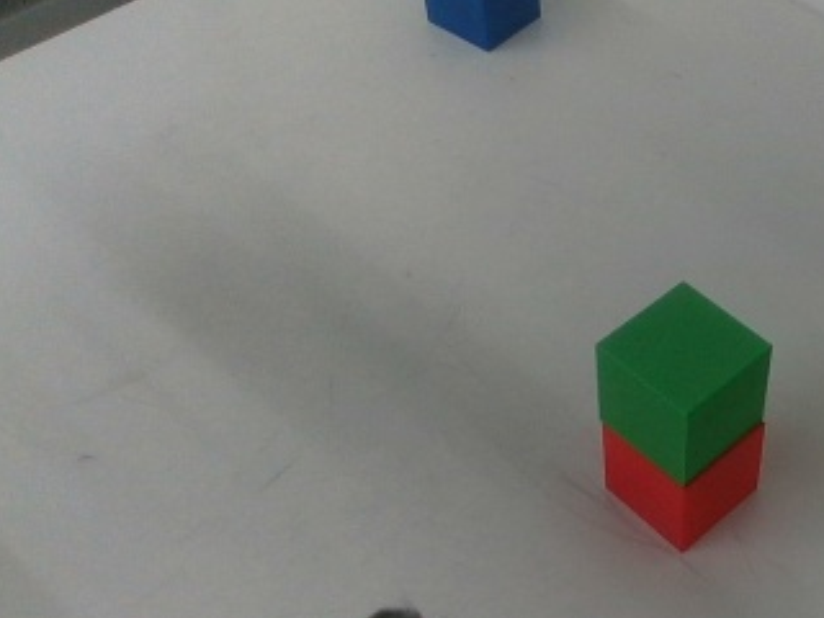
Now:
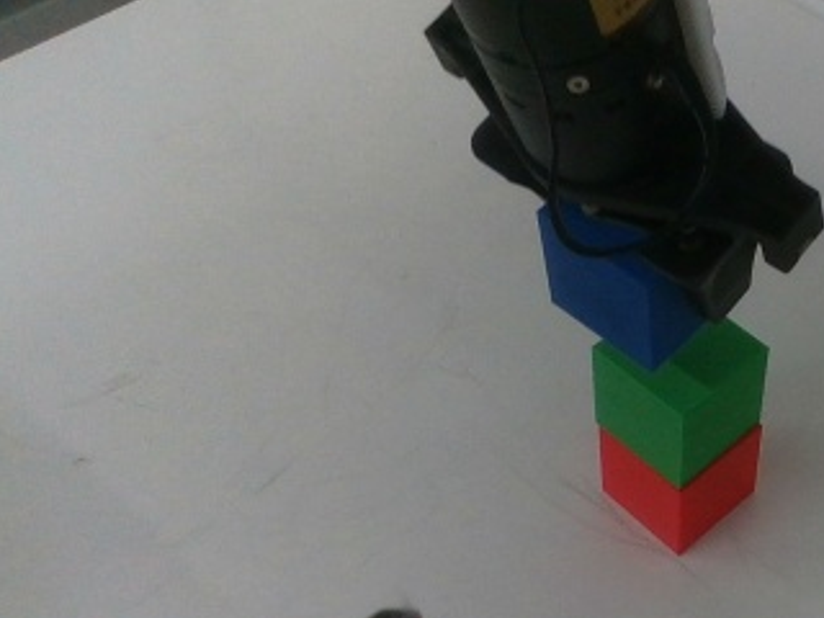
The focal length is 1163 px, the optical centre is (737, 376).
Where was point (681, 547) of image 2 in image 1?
[684, 544]
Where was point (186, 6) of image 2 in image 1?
[188, 5]
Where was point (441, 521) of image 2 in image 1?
[444, 519]
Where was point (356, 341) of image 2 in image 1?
[359, 339]
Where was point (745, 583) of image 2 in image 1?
[748, 581]
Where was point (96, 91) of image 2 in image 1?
[98, 90]
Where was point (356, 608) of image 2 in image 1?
[359, 608]
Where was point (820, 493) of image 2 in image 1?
[822, 491]
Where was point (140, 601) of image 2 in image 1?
[144, 599]
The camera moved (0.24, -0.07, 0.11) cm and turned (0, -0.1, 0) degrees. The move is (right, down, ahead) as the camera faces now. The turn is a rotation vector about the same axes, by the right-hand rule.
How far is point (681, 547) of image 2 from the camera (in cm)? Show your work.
Match in image 1: (684, 544)
Lens distortion: small
With the camera's turn undone = (684, 544) rotated by (0, 0.1, 0) degrees = (686, 544)
Shift in x = 686 − 681 = 5 px, too small to triangulate
Depth ≈ 51.1 cm
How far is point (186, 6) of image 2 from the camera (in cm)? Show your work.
Match in image 1: (188, 5)
Lens distortion: small
With the camera's turn undone = (188, 5) rotated by (0, 0.1, 0) degrees = (190, 5)
Shift in x = 190 − 186 = 4 px, too small to triangulate
Depth ≈ 73.6 cm
